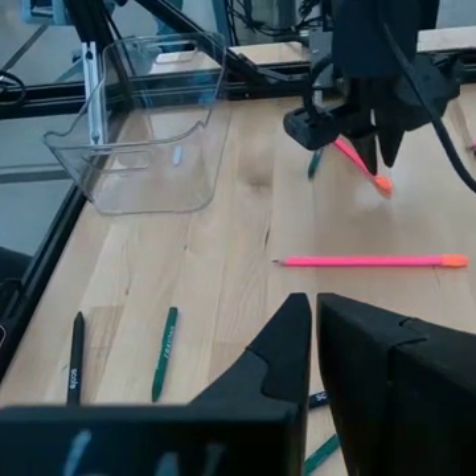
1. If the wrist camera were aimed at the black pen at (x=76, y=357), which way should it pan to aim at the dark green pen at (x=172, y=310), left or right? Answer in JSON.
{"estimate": "right"}
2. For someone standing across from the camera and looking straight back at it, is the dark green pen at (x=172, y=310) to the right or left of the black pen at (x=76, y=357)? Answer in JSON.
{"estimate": "left"}
